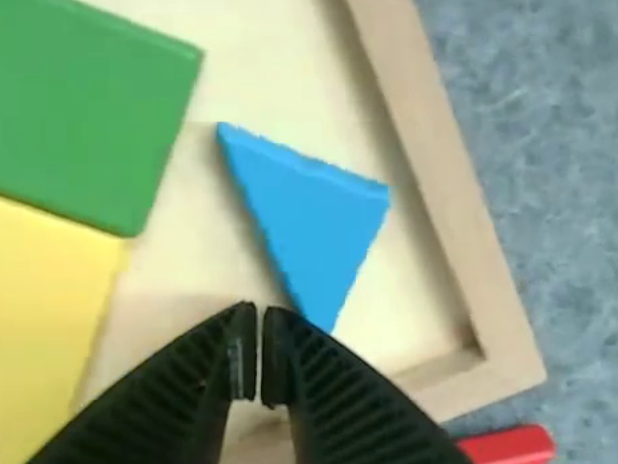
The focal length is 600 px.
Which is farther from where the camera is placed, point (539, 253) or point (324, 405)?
point (539, 253)

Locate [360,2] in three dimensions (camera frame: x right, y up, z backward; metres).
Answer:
(0.008, 0.038, -0.098)

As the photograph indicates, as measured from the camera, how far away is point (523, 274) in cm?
12.3

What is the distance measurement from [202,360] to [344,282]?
29 millimetres

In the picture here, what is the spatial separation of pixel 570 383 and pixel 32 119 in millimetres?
118

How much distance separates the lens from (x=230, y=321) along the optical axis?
0.115 meters

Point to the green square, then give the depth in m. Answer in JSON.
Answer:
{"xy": [74, 107], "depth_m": 0.100}

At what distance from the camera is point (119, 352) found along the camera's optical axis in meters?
0.123

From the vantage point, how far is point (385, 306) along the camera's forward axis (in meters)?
0.121

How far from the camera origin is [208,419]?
0.309 feet

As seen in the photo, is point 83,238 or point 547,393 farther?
point 547,393

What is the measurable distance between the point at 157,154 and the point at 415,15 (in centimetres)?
4.9

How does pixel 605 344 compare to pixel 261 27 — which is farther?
pixel 605 344

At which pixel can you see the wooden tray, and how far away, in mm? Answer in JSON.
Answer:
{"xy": [430, 153], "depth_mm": 107}

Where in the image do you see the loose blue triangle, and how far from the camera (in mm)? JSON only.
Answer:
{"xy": [308, 221], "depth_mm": 108}

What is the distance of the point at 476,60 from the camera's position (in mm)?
109

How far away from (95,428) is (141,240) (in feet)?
0.126

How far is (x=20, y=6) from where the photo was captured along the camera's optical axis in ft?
0.311

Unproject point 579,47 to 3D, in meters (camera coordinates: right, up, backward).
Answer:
(0.049, 0.033, -0.109)

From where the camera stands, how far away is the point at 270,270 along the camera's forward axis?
4.67 inches
